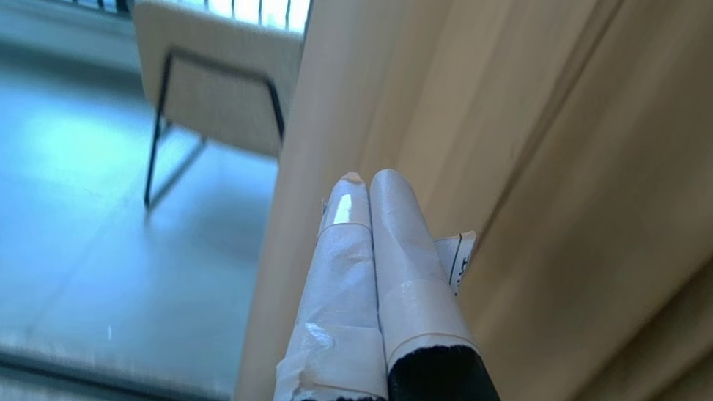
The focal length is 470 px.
[request] Estimate, in the real 3D scene, the distance from the point at [537, 377] to the point at [55, 23]. Answer in feet. Just the number.
[reply] 9
[request] How far is the point at [13, 342] from where the picture was taken? Answer in feet. Just the number.
[reply] 4
[request] Checking: how far is the point at [68, 111] from my camera right now? Answer in feet. Just the number.
[reply] 7
